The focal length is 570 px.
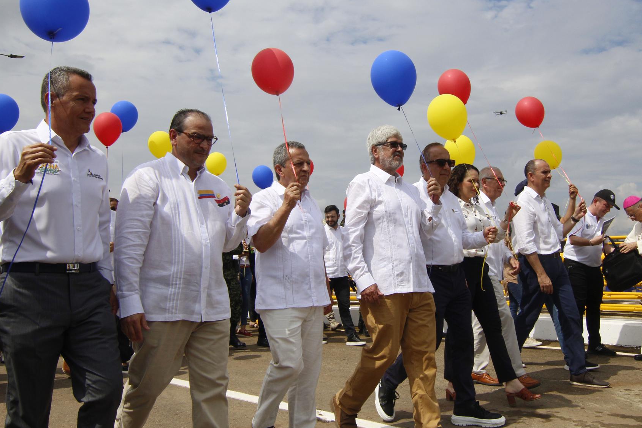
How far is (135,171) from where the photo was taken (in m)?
3.35

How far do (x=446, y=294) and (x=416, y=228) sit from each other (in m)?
0.66

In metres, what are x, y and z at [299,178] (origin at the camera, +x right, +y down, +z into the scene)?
(-0.16, -0.27, 4.32)

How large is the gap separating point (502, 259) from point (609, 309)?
343 cm

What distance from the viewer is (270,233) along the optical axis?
3.88m

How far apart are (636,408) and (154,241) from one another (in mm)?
4414

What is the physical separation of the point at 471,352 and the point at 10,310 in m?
3.38

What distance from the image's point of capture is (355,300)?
12.8 meters

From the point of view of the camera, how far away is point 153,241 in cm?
327

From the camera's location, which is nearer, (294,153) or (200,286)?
(200,286)

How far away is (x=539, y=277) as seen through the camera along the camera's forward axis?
19.2 feet

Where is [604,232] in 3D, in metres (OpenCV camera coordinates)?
(3.80, 0.25, 7.60)

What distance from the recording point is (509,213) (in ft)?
16.4

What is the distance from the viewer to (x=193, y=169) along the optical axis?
354 centimetres

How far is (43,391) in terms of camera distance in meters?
2.69

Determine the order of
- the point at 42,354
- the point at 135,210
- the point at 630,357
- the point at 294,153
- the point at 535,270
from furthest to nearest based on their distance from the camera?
the point at 630,357
the point at 535,270
the point at 294,153
the point at 135,210
the point at 42,354

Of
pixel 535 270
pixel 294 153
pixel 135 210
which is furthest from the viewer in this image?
pixel 535 270

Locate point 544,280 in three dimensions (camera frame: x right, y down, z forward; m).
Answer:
(2.29, 0.68, 5.82)

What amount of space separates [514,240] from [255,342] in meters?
4.93

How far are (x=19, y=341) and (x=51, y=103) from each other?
1.21 meters

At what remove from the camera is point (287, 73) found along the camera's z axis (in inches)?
188

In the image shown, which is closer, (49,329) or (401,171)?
(49,329)

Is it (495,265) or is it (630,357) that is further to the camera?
(630,357)
